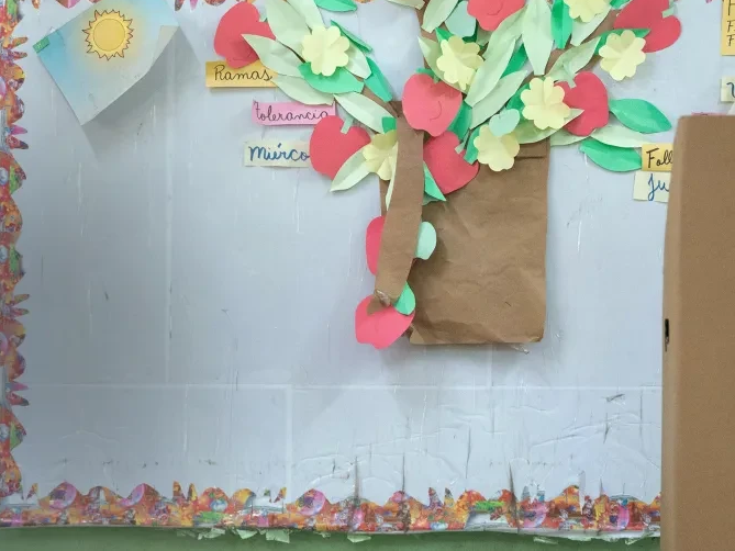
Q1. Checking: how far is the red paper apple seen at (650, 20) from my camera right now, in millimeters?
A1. about 2672 millimeters

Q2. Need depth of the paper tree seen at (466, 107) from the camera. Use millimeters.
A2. about 2689 millimeters

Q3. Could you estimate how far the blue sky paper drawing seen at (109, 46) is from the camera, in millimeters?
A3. about 2739 millimeters

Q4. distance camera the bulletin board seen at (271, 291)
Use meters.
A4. about 2.750 meters

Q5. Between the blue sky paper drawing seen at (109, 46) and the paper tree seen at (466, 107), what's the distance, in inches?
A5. about 30.0 inches

